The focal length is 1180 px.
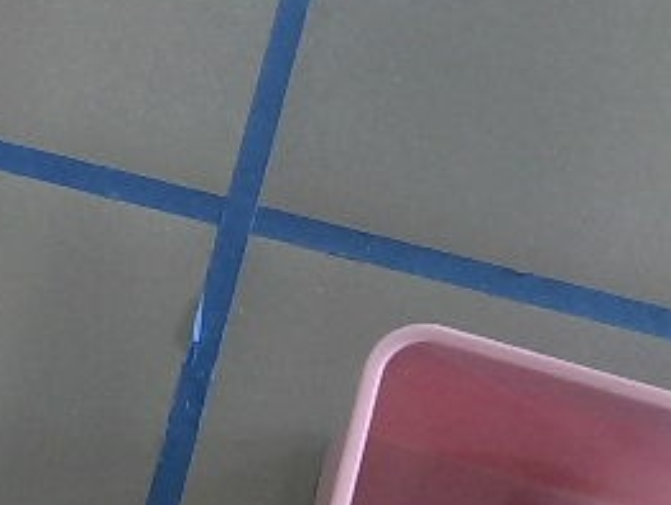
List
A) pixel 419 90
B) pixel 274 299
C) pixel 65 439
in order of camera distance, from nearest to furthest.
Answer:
pixel 65 439 < pixel 274 299 < pixel 419 90

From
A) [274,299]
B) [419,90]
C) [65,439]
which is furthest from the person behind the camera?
[419,90]

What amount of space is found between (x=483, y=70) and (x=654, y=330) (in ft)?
0.333

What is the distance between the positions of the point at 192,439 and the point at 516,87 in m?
0.161

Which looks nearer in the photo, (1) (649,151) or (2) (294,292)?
(2) (294,292)

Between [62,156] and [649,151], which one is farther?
[649,151]

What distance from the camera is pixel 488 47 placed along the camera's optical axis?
1.357 ft

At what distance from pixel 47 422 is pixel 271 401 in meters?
0.070

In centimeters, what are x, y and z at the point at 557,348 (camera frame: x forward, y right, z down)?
(38.8, 6.9, 3.0)

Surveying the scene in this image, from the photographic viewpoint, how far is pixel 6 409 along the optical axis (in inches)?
13.88

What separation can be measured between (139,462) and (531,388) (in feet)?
0.421

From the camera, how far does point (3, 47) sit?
0.386m

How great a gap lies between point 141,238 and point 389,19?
4.53 inches

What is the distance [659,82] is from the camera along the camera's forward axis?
0.419m

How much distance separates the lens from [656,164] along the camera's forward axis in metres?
0.411

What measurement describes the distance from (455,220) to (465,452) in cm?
7.8

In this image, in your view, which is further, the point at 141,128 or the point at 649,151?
the point at 649,151

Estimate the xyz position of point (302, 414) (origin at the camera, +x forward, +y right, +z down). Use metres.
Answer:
(0.368, -0.010, 0.050)

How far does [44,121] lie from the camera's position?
38.1 centimetres

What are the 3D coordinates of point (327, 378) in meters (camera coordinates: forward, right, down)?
(0.373, -0.003, 0.040)

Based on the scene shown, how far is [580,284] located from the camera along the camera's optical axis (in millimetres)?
395

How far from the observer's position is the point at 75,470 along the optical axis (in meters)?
0.351

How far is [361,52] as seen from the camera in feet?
1.332
